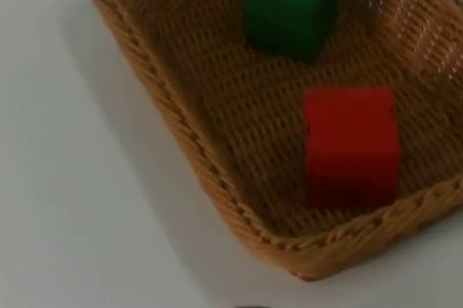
Please report the distance between the lens and the red cube. Measure in millimetres. Return JSON. Answer: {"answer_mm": 435}
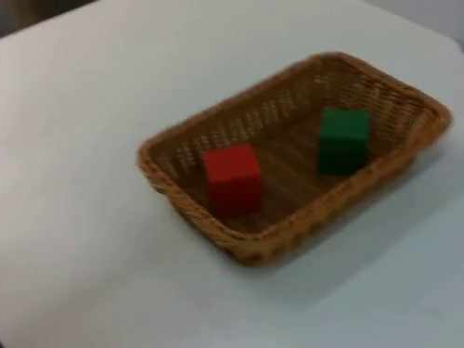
Please report the distance between the lens and the wicker basket. Measure in millimetres. Return JSON. Answer: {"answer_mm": 652}
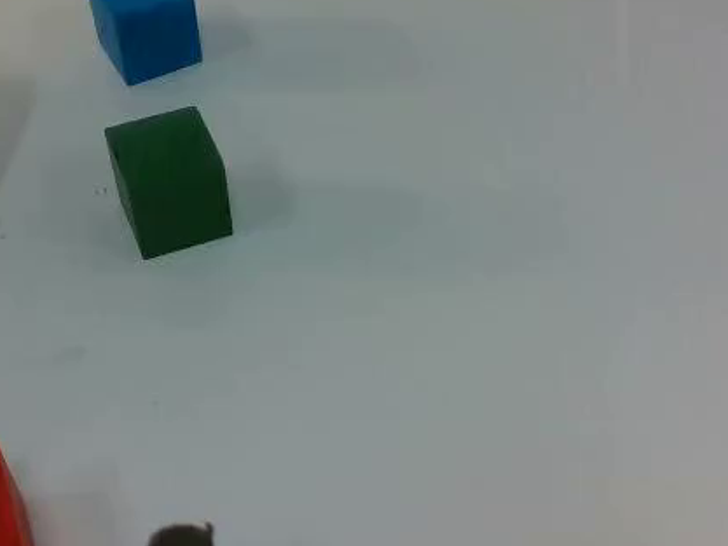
Please report the distance between the lens and the blue cube. Measure in millimetres. Return JSON. Answer: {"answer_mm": 599}
